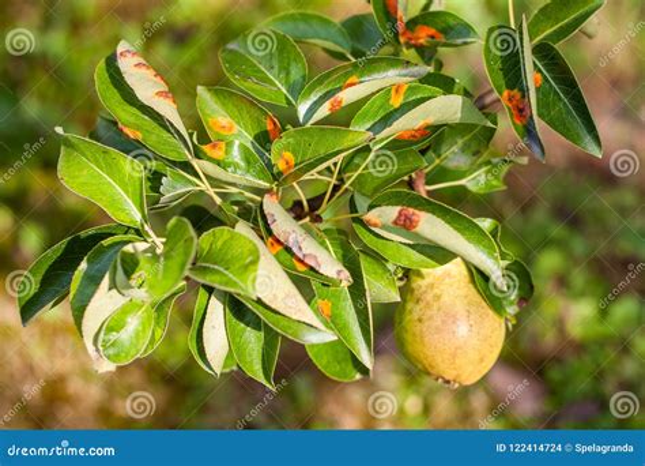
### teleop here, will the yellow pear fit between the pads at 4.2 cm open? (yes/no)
no

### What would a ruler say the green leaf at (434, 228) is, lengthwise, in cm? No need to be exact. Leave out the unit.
7

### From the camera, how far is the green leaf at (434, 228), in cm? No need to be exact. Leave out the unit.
64

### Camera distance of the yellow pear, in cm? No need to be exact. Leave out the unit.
73

